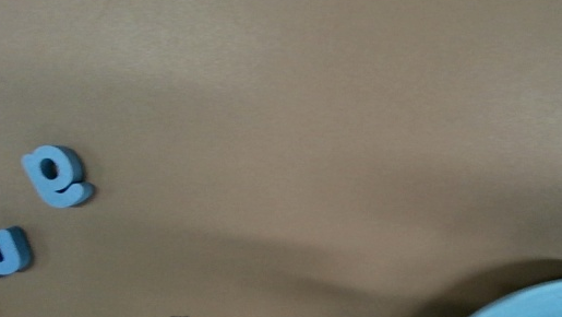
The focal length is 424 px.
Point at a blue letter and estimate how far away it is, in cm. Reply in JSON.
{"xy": [55, 176], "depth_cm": 22.3}
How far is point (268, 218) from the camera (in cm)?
22.4
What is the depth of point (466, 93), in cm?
21.2
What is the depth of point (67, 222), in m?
0.228
